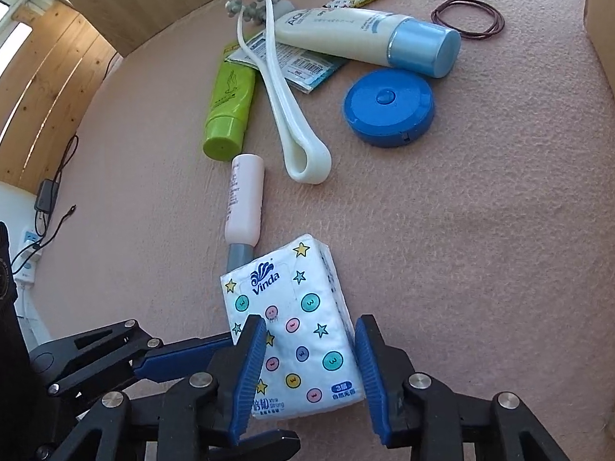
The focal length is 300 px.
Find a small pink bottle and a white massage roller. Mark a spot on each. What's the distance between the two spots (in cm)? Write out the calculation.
Small pink bottle: pixel (244, 199), depth ≈ 16.4 cm
White massage roller: pixel (287, 101), depth ≈ 16.3 cm
Difference in the image plane ≈ 6.4 cm
Depth difference = 16.4 - 16.3 = 0.1 cm
Distance = √(difference in the image plane² + depth difference²) = √(6.4² + 0.1²) = 6.4 cm
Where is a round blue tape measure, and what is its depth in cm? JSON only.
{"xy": [388, 107], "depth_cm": 14.1}
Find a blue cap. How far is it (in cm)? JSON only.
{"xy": [423, 48], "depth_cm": 12.5}
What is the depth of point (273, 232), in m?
0.170
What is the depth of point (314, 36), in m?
0.163
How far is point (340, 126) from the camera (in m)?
0.168
